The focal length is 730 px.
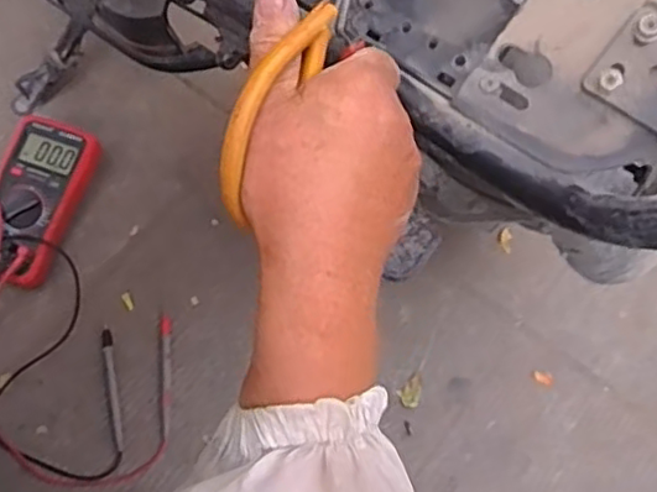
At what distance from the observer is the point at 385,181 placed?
0.321 metres

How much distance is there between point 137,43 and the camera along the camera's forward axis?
2.222ft

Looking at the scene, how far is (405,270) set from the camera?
697mm

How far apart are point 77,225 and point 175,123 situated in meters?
0.172

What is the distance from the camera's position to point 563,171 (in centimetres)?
36.8

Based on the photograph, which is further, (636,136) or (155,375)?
(155,375)

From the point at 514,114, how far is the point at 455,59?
0.083 metres

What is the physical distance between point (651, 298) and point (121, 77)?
0.689m

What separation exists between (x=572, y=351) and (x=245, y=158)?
62.1 cm

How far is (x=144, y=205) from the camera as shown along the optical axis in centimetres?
85.5

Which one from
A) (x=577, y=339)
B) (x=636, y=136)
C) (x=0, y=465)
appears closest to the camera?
(x=636, y=136)

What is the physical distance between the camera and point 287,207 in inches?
11.92

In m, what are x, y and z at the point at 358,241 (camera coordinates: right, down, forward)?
(0.012, -0.002, 0.307)

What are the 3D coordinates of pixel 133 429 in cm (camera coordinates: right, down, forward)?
(-21.0, 19.8, 77.9)

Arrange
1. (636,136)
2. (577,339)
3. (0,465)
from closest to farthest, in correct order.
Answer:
1. (636,136)
2. (0,465)
3. (577,339)

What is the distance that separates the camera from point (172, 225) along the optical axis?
0.849m

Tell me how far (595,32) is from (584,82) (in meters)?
0.027

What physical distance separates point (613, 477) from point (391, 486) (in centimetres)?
57.2

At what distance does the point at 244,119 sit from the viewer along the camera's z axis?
0.307 meters

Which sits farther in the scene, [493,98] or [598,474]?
[598,474]

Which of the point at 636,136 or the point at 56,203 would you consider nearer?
the point at 636,136

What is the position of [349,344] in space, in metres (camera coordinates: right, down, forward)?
(0.009, 0.041, 0.308)

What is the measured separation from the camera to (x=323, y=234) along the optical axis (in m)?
0.300
